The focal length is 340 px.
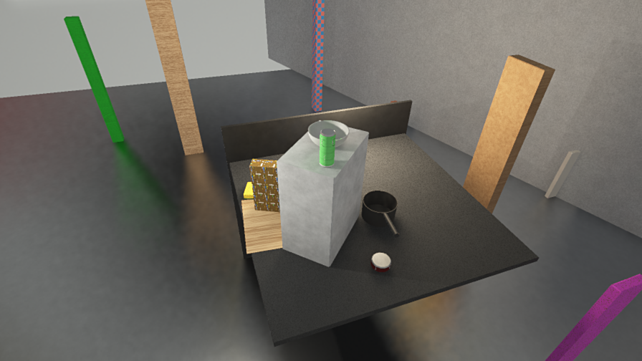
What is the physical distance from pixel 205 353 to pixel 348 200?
137.0cm

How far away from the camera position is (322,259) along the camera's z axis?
146.2cm

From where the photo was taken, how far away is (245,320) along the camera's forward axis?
2.212 meters

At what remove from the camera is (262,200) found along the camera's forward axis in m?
1.699

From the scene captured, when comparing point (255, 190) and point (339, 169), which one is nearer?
point (339, 169)

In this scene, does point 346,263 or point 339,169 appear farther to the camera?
point 346,263

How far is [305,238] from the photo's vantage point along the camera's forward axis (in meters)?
1.436

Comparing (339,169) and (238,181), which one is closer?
(339,169)

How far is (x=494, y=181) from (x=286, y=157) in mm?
1666

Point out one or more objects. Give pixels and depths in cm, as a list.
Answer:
- can (327, 147): 117.9 cm
- bowl (334, 125): 139.4 cm
- pot (382, 205): 179.0 cm

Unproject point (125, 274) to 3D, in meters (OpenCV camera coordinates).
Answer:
(-1.402, 0.676, 2.472)

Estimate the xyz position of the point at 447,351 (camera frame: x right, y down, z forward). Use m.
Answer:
(0.765, 1.033, 2.083)

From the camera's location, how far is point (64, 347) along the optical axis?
2.053m

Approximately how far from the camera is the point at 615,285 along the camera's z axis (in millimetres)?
1347

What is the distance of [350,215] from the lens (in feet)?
5.122

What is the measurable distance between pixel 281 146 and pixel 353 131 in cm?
78.5

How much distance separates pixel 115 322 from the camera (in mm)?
2182

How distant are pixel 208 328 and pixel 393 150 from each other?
5.336 feet
